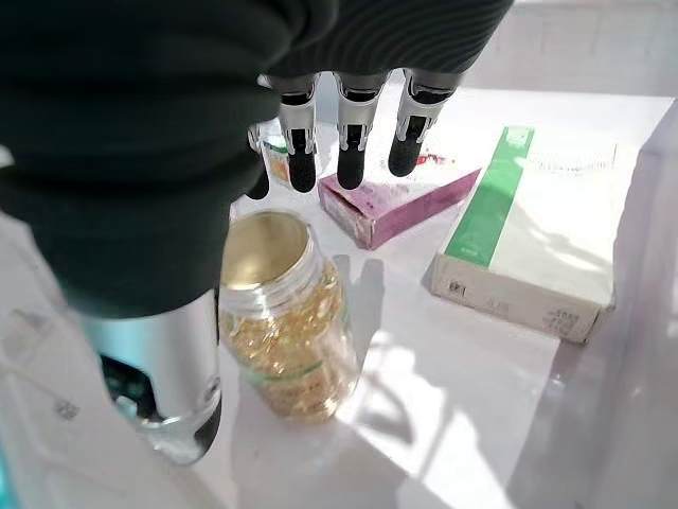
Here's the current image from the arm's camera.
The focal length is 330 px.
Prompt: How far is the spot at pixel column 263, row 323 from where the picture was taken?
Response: About 5.1 inches.

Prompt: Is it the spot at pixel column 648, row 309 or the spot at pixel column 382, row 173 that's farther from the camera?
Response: The spot at pixel column 382, row 173.

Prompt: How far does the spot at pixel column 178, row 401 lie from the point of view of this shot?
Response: About 2.9 inches.

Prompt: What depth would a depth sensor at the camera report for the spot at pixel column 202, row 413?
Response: About 3.2 inches.

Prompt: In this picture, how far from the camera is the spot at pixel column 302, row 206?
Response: About 11.6 inches.

